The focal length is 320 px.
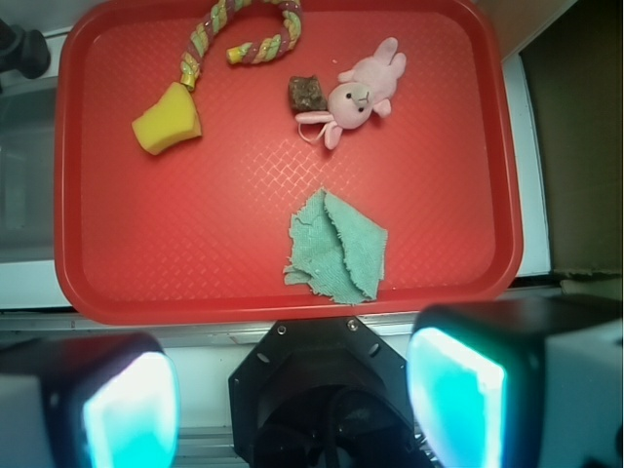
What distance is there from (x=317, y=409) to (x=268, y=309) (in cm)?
9.6

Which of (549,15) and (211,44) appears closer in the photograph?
(549,15)

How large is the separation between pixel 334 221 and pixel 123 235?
19.0 centimetres

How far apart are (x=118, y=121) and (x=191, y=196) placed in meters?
0.102

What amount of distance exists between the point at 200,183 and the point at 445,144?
0.229 m

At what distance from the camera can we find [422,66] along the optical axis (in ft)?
0.983

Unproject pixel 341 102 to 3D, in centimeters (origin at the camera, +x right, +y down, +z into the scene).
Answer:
(3.8, -11.4, 26.7)

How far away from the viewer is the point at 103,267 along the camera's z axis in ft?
0.937

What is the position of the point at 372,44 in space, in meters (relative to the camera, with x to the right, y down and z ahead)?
(0.074, -0.186, 0.300)

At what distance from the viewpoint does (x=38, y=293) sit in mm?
288

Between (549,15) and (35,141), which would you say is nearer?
(549,15)

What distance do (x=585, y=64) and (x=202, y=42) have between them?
33.6 cm

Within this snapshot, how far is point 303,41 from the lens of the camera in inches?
11.74

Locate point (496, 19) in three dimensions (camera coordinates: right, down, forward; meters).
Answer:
(0.190, -0.207, 0.280)

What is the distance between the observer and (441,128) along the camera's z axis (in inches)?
11.69

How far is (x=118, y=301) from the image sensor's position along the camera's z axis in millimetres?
282

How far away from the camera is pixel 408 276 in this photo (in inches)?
11.36

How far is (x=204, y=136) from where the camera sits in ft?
0.957

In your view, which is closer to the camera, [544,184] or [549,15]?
[549,15]

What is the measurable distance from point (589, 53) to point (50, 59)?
1.643 ft

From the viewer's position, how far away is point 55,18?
292 mm
